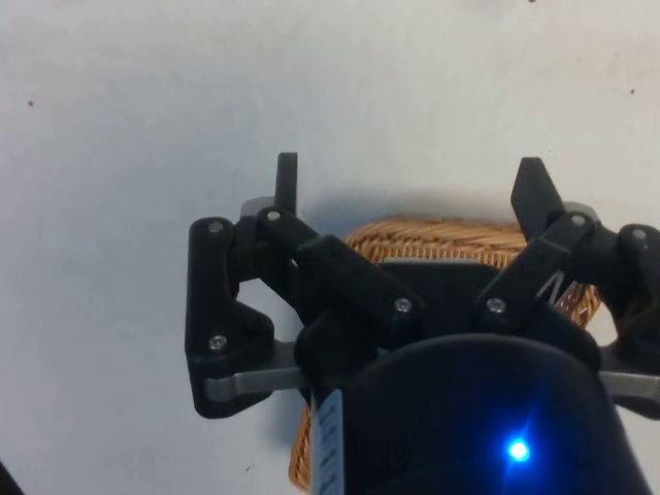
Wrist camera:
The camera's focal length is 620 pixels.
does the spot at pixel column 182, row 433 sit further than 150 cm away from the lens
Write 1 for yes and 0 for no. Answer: 0
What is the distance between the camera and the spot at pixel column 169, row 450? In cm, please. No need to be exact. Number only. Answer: 61
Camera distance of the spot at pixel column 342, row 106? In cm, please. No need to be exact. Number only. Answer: 41
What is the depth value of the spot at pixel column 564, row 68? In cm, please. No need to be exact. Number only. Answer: 41
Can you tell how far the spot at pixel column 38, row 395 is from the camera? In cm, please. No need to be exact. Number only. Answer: 56
